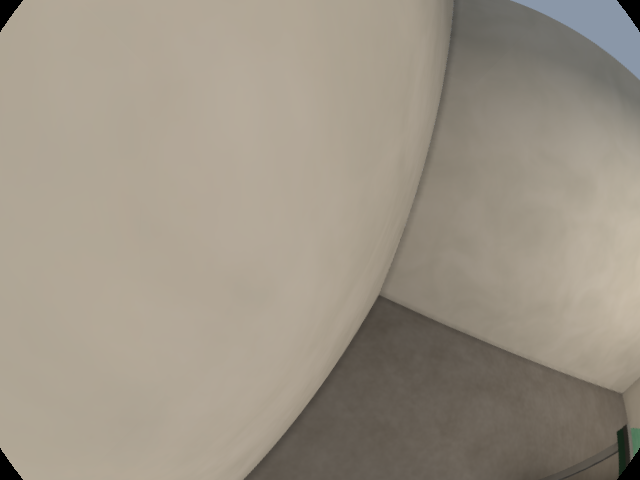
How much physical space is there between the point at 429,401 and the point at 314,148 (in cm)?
143.2

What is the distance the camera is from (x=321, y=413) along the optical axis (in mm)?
918

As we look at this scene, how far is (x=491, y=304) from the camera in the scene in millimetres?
1263

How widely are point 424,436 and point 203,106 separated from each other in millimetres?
1435

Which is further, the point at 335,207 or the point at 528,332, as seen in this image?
the point at 528,332

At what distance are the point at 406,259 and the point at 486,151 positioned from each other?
88.5cm

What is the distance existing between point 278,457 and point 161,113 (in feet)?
3.94

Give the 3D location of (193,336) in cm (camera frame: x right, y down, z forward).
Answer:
(-9.2, 7.0, 13.9)

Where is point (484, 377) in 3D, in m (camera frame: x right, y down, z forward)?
(1.132, 0.946, 1.096)

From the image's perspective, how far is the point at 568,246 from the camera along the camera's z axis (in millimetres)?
829

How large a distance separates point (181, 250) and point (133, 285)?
0.03 metres

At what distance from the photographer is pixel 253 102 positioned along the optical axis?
11.2cm

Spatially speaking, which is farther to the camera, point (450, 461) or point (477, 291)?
point (477, 291)

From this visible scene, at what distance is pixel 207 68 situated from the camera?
7.7 centimetres

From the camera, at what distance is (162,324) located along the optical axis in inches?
4.36

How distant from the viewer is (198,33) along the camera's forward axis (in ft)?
0.20

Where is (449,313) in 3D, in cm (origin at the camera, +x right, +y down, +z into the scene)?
(96.6, 54.8, 147.0)

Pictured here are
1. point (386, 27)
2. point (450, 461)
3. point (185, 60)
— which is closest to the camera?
point (185, 60)

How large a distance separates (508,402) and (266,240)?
1.85 m

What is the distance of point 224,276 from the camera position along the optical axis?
150 millimetres

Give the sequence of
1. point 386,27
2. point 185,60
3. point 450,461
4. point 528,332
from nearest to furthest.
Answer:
point 185,60 → point 386,27 → point 450,461 → point 528,332

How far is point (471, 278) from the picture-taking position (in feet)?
4.25

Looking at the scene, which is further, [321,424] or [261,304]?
[321,424]
